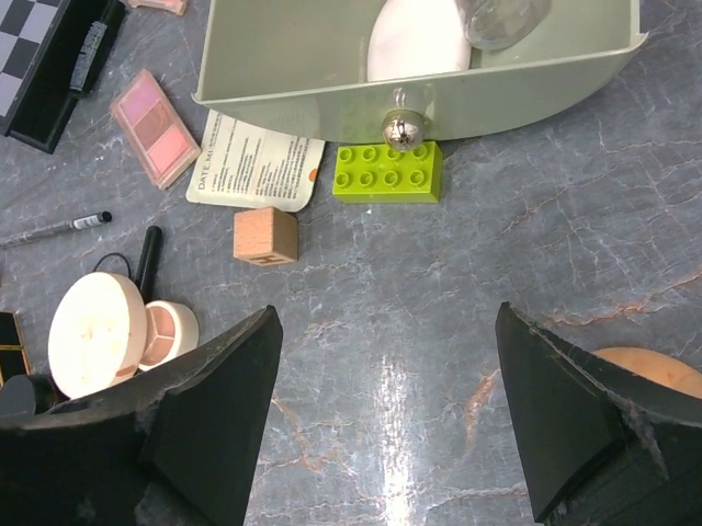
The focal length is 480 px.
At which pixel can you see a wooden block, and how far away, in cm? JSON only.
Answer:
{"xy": [264, 236], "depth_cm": 29.8}

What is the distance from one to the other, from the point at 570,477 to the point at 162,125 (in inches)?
15.31

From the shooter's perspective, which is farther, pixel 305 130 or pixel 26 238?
pixel 26 238

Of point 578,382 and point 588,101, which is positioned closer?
point 578,382

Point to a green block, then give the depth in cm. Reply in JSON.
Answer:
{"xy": [387, 172], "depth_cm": 27.7}

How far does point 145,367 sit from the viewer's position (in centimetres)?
33.3

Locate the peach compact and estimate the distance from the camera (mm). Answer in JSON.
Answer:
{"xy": [94, 334], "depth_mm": 344}

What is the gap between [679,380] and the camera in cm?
18.5

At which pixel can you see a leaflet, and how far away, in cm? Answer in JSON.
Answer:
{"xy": [256, 170], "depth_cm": 34.4}

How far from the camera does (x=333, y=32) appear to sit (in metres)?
0.306

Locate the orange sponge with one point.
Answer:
[648,372]

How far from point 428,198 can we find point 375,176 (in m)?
0.034

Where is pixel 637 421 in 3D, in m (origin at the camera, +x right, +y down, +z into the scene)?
(0.040, 0.022, 0.062)

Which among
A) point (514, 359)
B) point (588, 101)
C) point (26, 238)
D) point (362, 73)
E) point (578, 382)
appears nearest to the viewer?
point (578, 382)

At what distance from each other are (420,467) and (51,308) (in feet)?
1.109

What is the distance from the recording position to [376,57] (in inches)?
10.95

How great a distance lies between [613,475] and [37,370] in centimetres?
45.3

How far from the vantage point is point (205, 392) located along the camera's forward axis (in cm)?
9.3

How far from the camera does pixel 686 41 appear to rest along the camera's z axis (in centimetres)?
24.0

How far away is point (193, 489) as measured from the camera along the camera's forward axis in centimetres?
8.7

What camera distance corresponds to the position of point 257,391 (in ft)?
0.412

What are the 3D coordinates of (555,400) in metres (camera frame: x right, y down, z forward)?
(0.042, 0.028, 0.093)
